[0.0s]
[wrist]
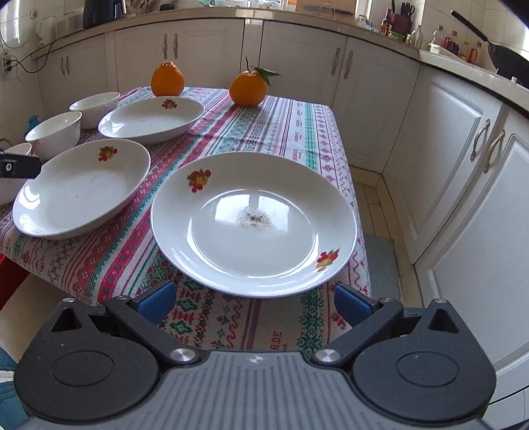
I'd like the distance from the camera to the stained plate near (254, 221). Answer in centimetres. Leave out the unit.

23.1

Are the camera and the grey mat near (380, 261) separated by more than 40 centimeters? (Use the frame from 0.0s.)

Yes

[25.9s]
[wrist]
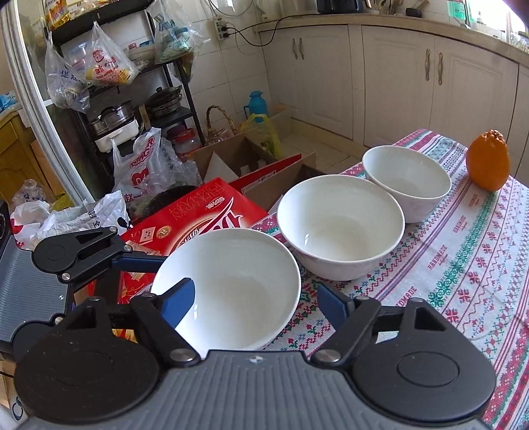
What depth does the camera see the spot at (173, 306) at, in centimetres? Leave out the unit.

10.7

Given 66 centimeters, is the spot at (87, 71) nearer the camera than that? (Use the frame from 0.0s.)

No

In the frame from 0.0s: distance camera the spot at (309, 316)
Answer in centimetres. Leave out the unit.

17.1

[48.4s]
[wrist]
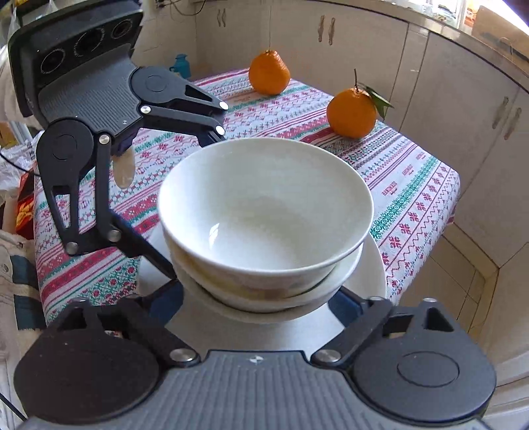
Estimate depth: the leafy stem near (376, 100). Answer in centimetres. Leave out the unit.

28.5

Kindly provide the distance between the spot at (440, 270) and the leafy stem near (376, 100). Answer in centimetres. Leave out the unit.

83.1

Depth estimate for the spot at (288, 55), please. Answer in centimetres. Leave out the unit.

103.5

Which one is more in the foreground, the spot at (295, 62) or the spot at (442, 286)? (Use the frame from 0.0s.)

spot at (442, 286)

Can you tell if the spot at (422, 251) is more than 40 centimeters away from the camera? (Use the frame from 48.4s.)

No

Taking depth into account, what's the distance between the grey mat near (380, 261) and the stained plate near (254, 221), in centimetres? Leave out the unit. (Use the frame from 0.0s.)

84.7

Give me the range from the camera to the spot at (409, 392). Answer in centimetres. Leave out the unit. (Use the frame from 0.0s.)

3.6

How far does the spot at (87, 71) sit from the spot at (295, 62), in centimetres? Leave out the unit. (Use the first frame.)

121.1

